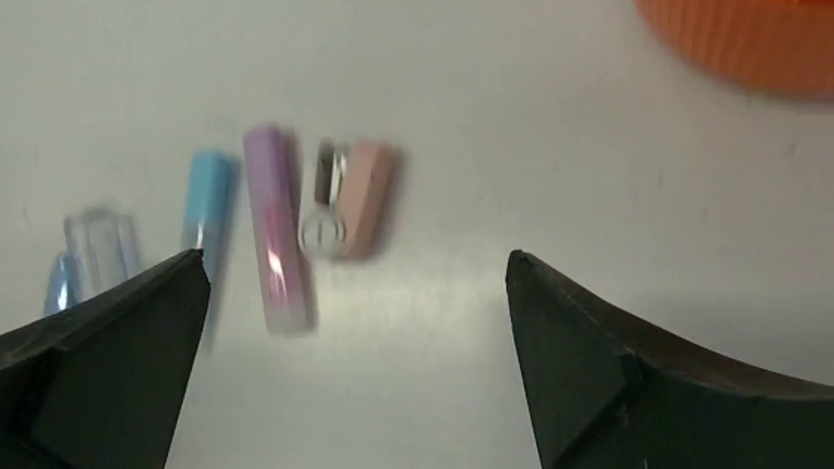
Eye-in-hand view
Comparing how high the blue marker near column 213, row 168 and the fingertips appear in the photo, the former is higher.
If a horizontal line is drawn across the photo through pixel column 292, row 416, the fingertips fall above it.
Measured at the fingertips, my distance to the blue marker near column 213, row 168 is 21.9 cm.
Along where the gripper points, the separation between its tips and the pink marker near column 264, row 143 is 15.2 cm.
